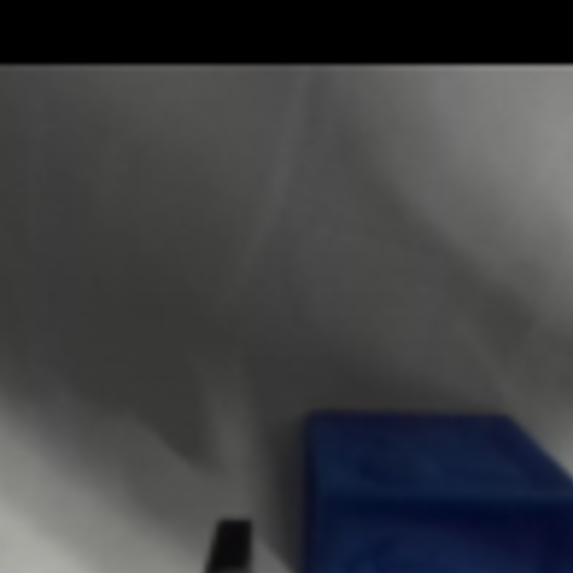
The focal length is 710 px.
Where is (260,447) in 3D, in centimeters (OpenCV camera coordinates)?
(-0.7, 4.1, 18.0)

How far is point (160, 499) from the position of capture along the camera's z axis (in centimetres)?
18.1

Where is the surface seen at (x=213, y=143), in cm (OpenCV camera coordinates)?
(-1.6, -3.2, 17.2)

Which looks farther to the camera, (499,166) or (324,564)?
(499,166)

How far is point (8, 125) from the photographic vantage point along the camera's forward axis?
17.1 cm

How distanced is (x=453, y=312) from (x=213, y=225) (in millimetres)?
62

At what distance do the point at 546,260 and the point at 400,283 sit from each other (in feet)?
0.117

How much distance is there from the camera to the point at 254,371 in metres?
0.177

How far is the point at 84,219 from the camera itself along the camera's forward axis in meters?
0.173

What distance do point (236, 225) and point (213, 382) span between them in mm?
39

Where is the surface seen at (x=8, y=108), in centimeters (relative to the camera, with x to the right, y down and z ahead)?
(-6.2, -3.8, 17.1)

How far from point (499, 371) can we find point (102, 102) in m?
0.113

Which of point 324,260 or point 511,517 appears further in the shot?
point 324,260

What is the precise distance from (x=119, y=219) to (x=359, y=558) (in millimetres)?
96

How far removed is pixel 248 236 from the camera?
0.571ft

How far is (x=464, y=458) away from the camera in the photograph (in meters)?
0.152

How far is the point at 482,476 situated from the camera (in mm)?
143

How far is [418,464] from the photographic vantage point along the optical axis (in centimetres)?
14.8

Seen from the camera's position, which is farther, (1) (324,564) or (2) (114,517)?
(2) (114,517)

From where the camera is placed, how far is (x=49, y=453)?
0.179m

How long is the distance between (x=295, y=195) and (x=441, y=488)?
7.7cm
